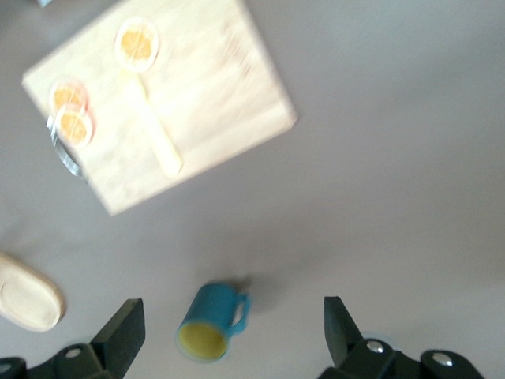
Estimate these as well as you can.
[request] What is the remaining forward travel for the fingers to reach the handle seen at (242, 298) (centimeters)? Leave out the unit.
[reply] 34.5
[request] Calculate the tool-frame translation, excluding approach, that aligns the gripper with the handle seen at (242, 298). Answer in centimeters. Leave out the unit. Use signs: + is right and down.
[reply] -0.6, 16.6
